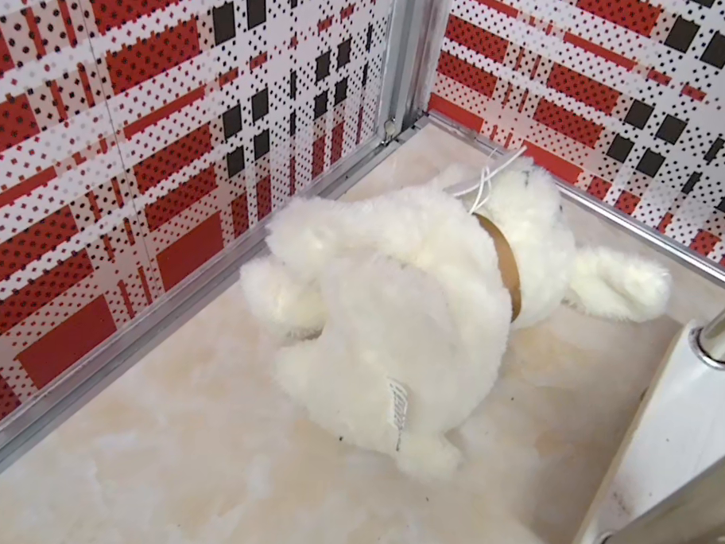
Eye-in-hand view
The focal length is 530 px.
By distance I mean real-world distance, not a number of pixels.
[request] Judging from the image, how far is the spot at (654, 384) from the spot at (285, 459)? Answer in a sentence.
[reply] The distance of the spot at (654, 384) from the spot at (285, 459) is about 22.6 cm.
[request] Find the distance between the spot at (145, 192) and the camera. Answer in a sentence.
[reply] From the viewpoint of this photo, the spot at (145, 192) is 38.1 cm away.
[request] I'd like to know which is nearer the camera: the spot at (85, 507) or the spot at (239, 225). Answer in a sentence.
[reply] Of the two, the spot at (85, 507) and the spot at (239, 225), the one nearest the camera is the spot at (85, 507).
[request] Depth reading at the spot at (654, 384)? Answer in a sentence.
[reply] From where the picture was taken, the spot at (654, 384) is about 31.2 cm away.
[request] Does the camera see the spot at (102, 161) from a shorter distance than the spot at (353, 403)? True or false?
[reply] false
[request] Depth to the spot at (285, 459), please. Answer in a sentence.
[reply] The spot at (285, 459) is at a depth of 32.2 cm.
